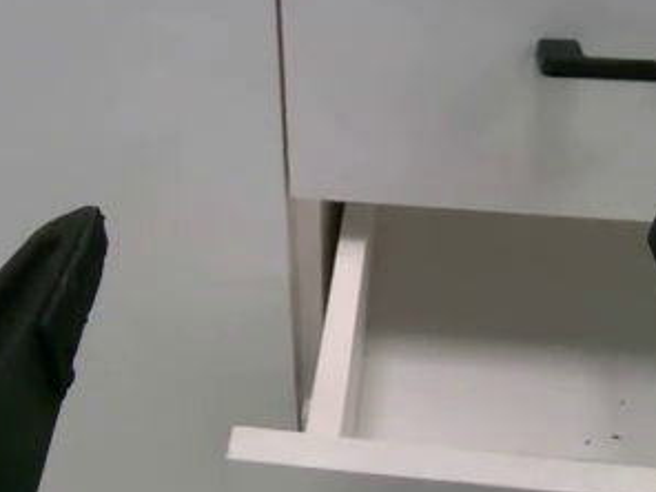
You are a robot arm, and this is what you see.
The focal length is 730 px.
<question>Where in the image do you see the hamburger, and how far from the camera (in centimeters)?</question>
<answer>No hamburger in view, so I can't say.</answer>
<question>Estimate how far from the lens the spot at pixel (630, 240) is. Tell me briefly.</question>
<answer>That's 65.0 centimeters.</answer>
<question>Is the separation between the open drawer at (557, 375) and the camera under 25 centimeters? (yes/no)</question>
<answer>No.</answer>
<question>How far away does the spot at pixel (453, 249) sit from the point where this was shot? Tell me briefly.</question>
<answer>I'd estimate 64.4 centimeters.</answer>
